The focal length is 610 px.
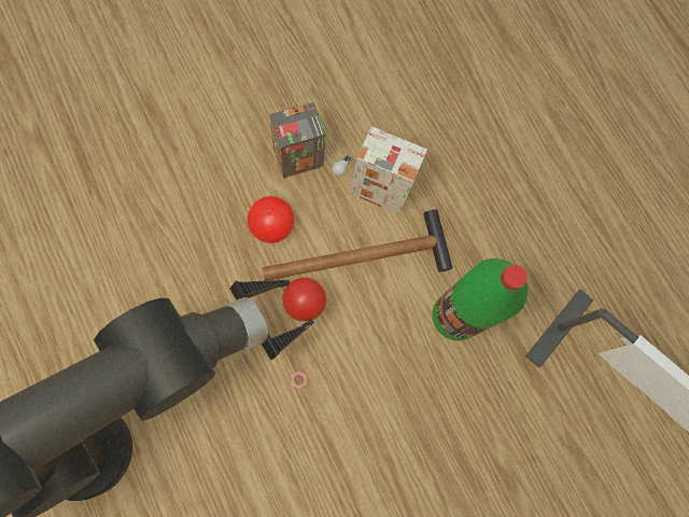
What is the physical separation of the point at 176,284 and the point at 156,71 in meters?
0.417

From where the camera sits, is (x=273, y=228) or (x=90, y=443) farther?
(x=273, y=228)

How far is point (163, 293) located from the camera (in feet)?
3.456

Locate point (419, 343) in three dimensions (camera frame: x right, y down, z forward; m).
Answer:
(0.130, 0.146, 1.060)

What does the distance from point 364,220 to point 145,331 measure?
0.480 m

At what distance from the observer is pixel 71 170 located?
1099 mm

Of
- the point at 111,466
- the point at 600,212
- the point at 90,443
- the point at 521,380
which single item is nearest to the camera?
the point at 90,443

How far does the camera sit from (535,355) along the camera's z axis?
1.055m

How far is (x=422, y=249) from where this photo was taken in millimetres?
1084

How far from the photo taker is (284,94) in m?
1.164

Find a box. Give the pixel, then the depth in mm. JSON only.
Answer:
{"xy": [298, 139], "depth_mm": 996}

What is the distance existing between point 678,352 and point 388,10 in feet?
2.778

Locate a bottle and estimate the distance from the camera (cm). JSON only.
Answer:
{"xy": [481, 299], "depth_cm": 82.7}

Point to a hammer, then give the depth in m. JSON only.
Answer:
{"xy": [373, 253], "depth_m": 1.069}

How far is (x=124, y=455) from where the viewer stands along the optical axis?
3.120ft

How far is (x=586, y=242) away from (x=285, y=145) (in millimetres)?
578

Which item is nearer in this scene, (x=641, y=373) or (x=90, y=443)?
(x=90, y=443)

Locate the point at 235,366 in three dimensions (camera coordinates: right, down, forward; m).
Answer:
(-0.184, 0.182, 1.030)

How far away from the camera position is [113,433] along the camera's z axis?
3.142 feet

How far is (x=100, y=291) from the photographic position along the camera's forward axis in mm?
1047
